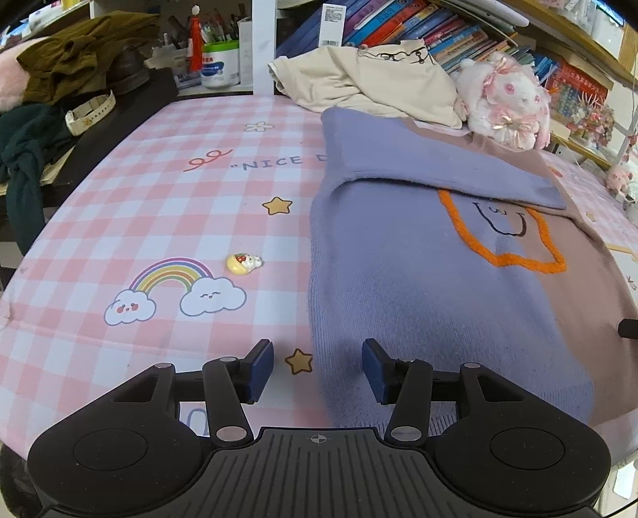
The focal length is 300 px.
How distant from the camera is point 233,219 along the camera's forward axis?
0.23 metres

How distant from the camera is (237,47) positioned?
43.8cm

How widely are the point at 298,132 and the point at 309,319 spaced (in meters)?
0.27

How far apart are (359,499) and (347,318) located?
0.432ft

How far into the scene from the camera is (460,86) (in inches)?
16.20

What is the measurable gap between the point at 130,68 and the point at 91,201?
0.28 m

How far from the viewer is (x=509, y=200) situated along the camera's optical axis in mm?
274

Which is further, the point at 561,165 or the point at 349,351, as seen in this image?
the point at 561,165

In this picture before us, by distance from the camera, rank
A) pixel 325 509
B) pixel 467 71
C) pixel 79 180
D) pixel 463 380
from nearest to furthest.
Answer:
pixel 325 509 → pixel 463 380 → pixel 79 180 → pixel 467 71

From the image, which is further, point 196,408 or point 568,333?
point 568,333

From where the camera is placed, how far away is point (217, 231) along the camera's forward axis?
0.729ft

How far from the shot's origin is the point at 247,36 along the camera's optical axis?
16.45 inches

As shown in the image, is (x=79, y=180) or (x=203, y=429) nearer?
(x=203, y=429)

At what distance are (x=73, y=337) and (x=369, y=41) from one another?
2.059ft

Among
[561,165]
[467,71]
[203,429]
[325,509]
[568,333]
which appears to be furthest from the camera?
[561,165]

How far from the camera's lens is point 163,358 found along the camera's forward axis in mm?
153

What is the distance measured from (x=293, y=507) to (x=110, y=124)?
48.6 cm

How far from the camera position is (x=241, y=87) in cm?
50.4

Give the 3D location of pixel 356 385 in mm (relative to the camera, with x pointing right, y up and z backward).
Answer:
(19, -56, -143)

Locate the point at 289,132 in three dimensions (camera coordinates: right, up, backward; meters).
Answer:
(-0.039, 0.182, -0.350)

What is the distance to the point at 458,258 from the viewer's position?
0.21 m

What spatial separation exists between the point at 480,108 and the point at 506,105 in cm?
5.0

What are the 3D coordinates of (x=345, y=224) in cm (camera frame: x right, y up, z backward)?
(2.0, 3.9, -22.7)
